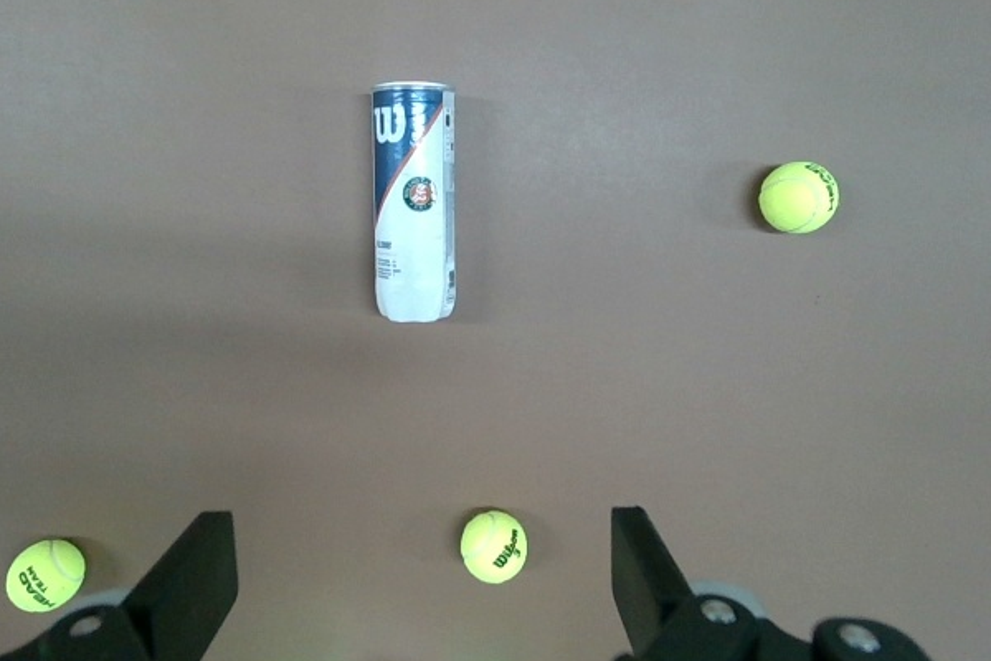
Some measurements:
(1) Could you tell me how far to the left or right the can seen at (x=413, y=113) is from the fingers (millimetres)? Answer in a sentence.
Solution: The arm's lateral step to align the jaws with the can seen at (x=413, y=113) is 30 mm to the left.
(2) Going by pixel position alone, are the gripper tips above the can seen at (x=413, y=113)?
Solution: No.
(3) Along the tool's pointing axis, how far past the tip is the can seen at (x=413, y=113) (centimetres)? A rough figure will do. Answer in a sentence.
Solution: Projected onto the approach axis, the distance from the fingertips to the can seen at (x=413, y=113) comes to 40 cm.
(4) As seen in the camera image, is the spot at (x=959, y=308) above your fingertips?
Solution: Yes.
